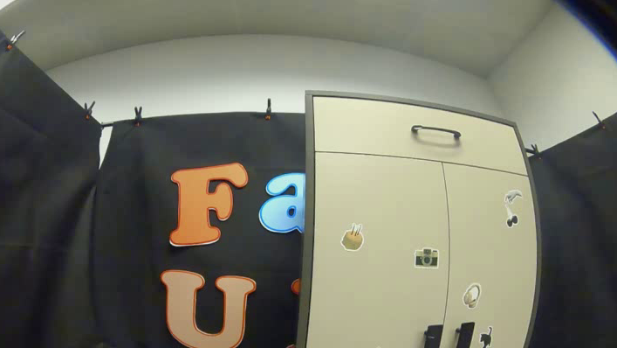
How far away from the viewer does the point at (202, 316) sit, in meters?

about 0.712 m

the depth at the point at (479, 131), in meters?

about 0.553 m

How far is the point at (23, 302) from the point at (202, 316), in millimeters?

about 570 mm

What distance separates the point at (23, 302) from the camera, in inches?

about 14.2 in

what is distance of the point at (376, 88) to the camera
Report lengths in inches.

about 69.2 in

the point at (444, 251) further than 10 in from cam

yep

